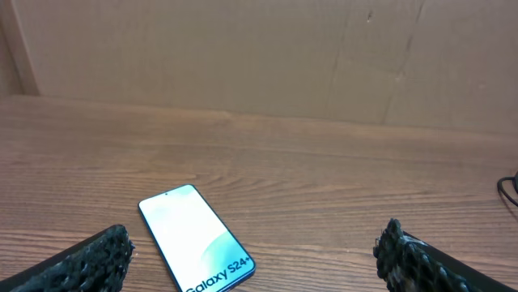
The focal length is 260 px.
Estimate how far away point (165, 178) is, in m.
0.387
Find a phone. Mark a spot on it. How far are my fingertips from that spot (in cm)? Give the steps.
Where the fingertips would meet: pixel (257, 239), depth ≈ 9.5 cm
Phone: pixel (211, 264), depth ≈ 26.3 cm
Ahead = object depth - fingertip depth = 26.3 - 9.5 = 16.8 cm
Right of the fingertips ≈ -4.7 cm
Down from the fingertips ≈ 8.4 cm
Straight-line distance = √(ahead² + right² + down²) = √(16.8² + (-4.7)² + 8.4²) = 19.4 cm
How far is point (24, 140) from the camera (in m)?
0.446
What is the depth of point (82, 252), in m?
0.072
